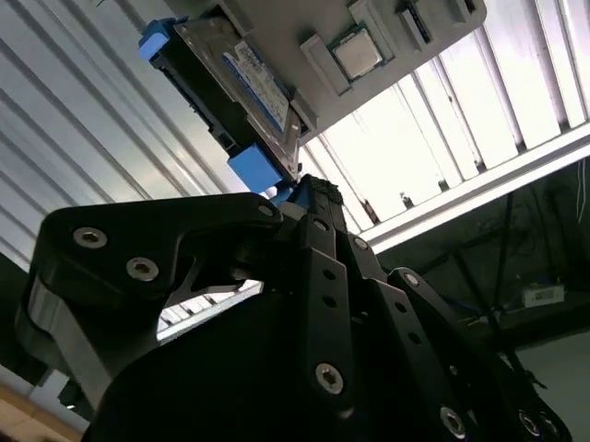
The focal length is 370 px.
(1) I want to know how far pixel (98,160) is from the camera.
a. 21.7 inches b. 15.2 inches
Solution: b. 15.2 inches
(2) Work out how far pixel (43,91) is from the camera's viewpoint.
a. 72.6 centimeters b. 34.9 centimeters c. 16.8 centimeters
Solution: b. 34.9 centimeters
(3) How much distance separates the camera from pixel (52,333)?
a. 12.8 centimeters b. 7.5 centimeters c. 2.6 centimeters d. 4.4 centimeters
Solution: b. 7.5 centimeters
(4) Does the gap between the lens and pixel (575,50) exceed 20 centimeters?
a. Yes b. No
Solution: a. Yes
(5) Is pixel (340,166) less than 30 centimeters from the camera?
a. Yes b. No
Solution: b. No
